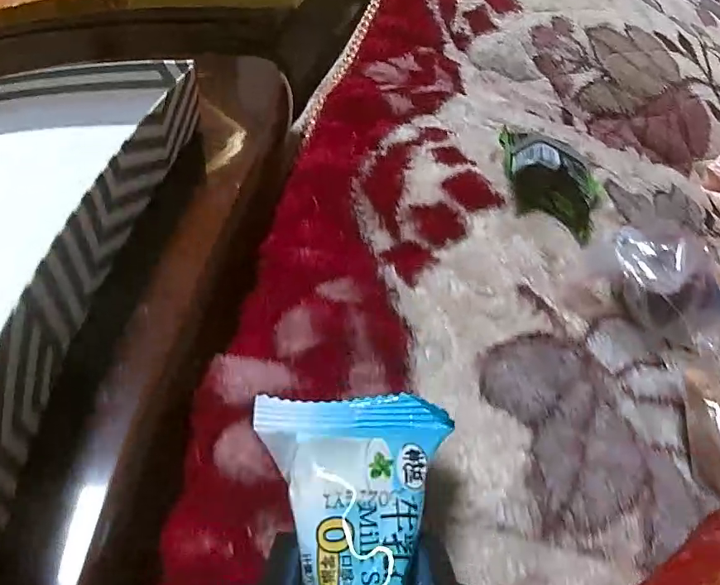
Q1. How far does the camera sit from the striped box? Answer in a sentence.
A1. It's about 14.3 cm away.

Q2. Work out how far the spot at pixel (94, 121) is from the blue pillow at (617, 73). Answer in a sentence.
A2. This photo doesn't show any blue pillow.

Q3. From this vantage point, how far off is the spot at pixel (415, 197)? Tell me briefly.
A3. Around 23.8 cm.

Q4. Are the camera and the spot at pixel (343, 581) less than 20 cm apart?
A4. yes

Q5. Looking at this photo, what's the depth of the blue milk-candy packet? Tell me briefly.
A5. 9.4 cm or so.

